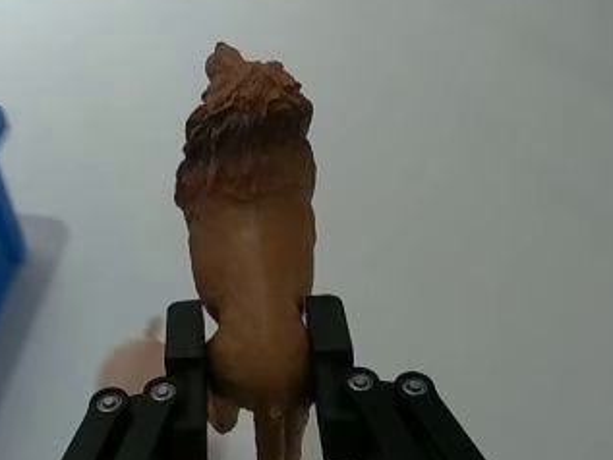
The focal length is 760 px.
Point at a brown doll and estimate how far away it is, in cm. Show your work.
Position in the image: (248, 184)
Opposite edges: (245, 58), (245, 410)
Size in the image = 410 - 58 = 352 px
True size ~ 7.3 cm
Depth = focal length * true size / size in the image = 760 * 7.3 / 352 = 15.8 cm
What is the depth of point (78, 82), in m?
0.44
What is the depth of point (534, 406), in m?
0.26
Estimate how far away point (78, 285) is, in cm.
32.3
